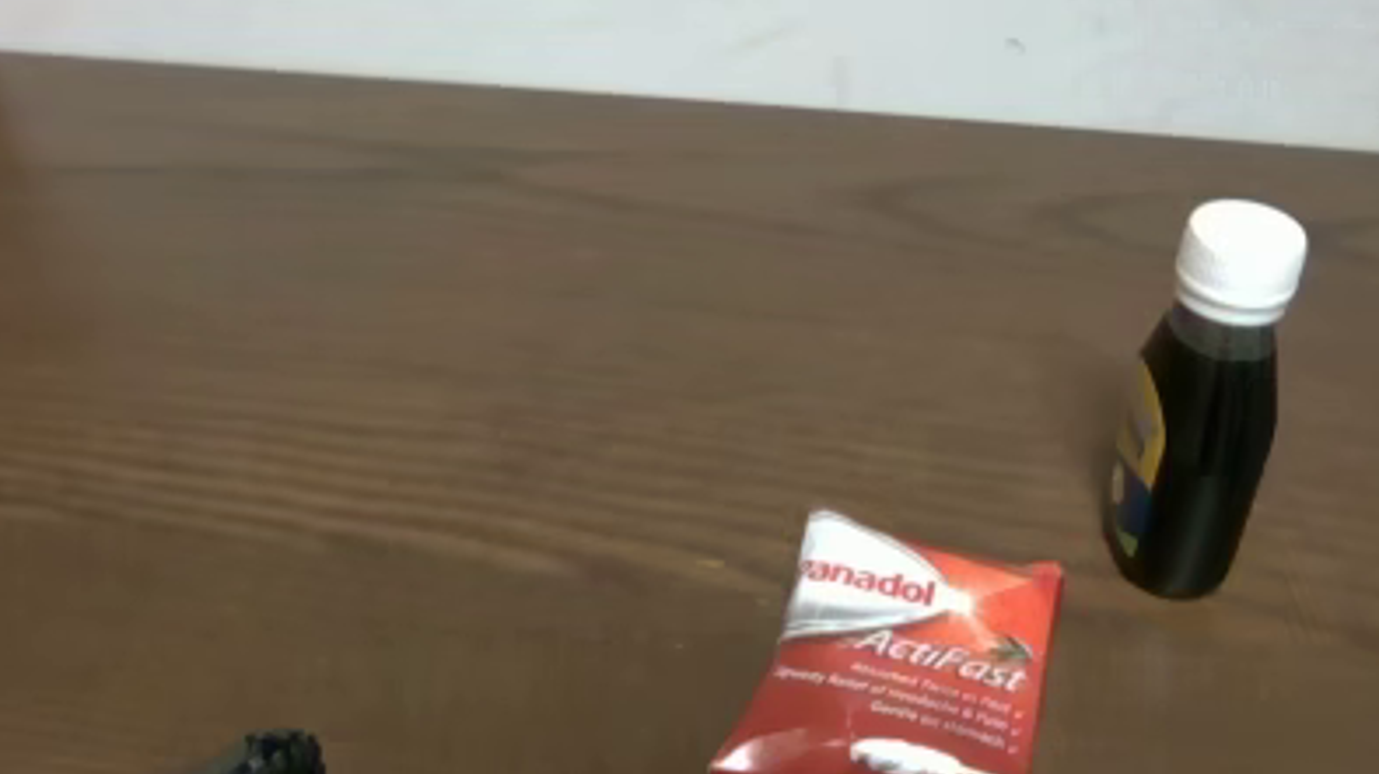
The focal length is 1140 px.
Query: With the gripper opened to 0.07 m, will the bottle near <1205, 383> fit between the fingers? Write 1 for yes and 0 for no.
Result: 1
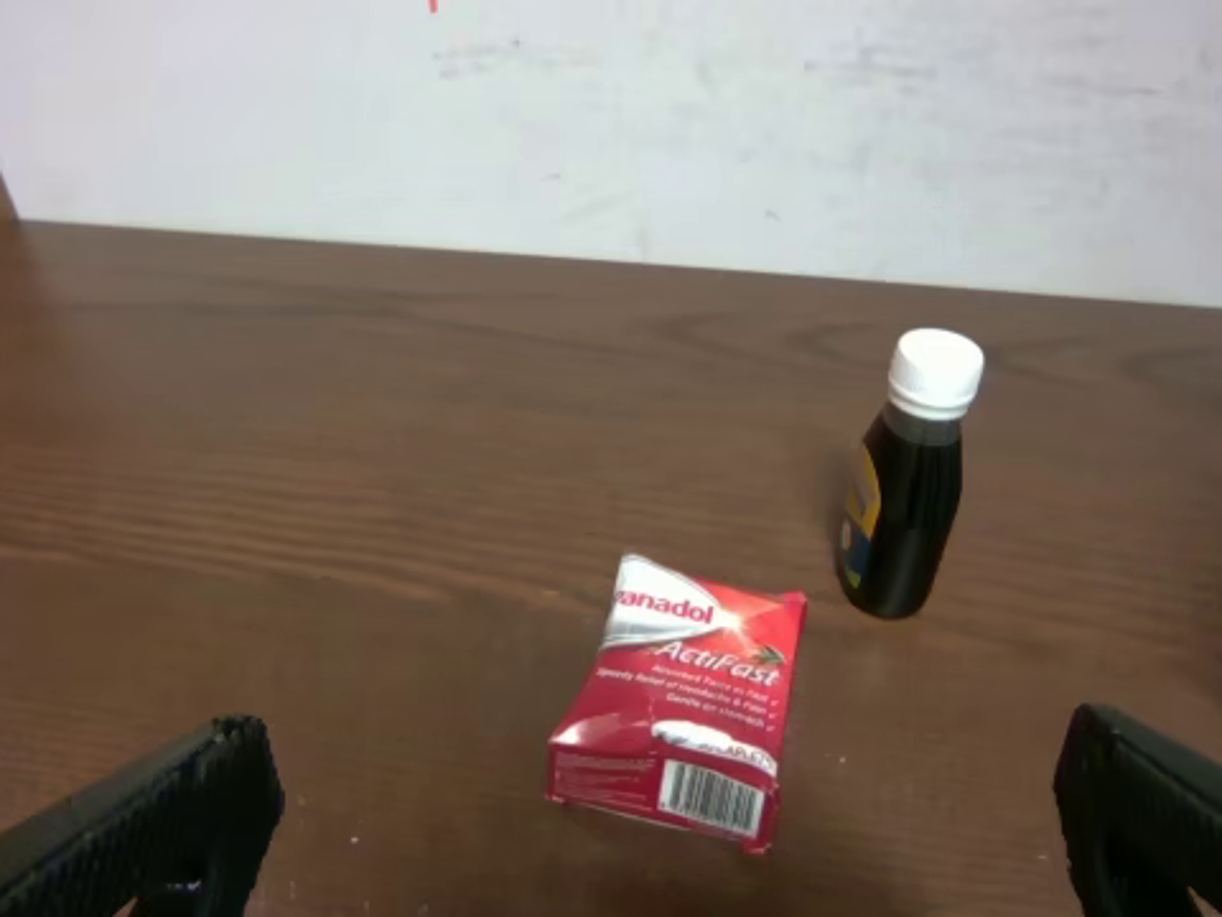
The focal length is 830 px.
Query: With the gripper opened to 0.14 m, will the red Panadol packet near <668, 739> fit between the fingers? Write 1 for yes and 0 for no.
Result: 1
